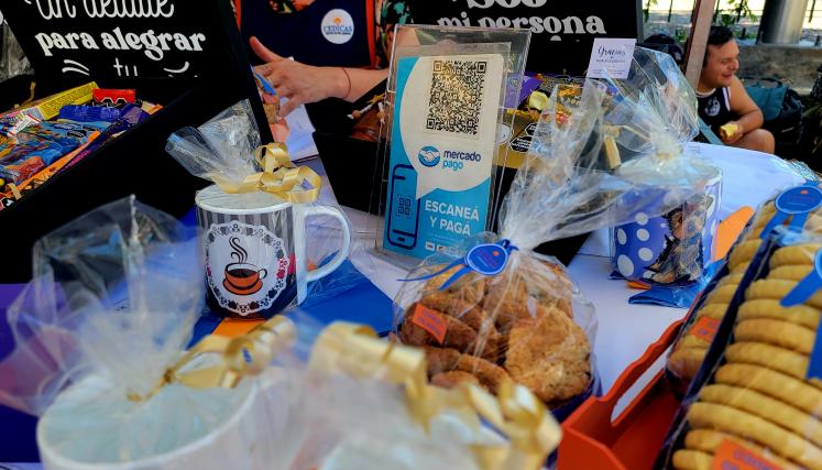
Quick check: width of the white ceramic mug at column 259, row 251? Answer in centimeters. Tell me briefly. Answer: 12.1 cm
How broad is the cookie at column 549, row 356? Answer in centimeters. Tell me briefly. Answer: Looks like 6.8 cm.
Check which of the white ceramic mug at column 259, row 251 and the gold ribbon bow at column 229, row 358 is farther from the camera. Tell me briefly. Answer: It's the white ceramic mug.
What's the straight distance from the gold ribbon bow at column 229, row 358 over to the cellophane wrapping at column 530, row 282? Answer in centimeters. Tell me briefly. Answer: approx 28.9 cm
Not the pixel distance, the real one: how far is the white ceramic mug at column 259, row 251 from the cookie at column 549, row 356? Answer in centimeters. Tell me briefly. Answer: Close to 25.4 cm.
So how far away from us is the cookie at column 549, row 356 in this picture? Answer in centimeters. Tell me briefly. Answer: Roughly 60.9 cm from the viewpoint.
